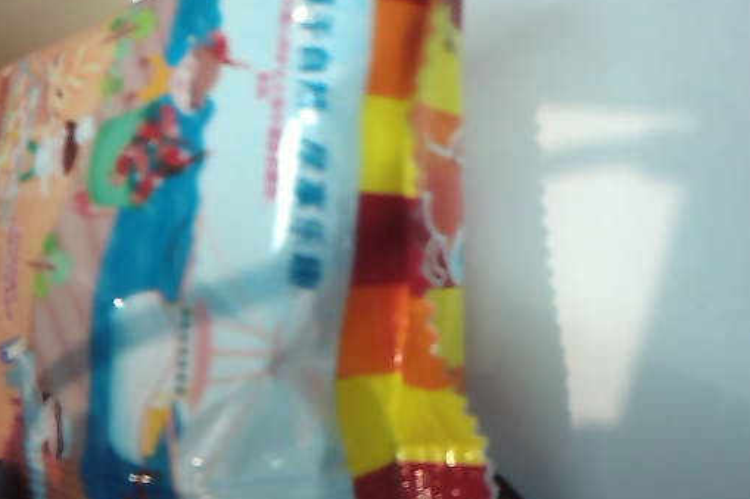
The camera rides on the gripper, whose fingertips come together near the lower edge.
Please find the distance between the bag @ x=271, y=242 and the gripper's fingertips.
Roughly 4 centimetres.
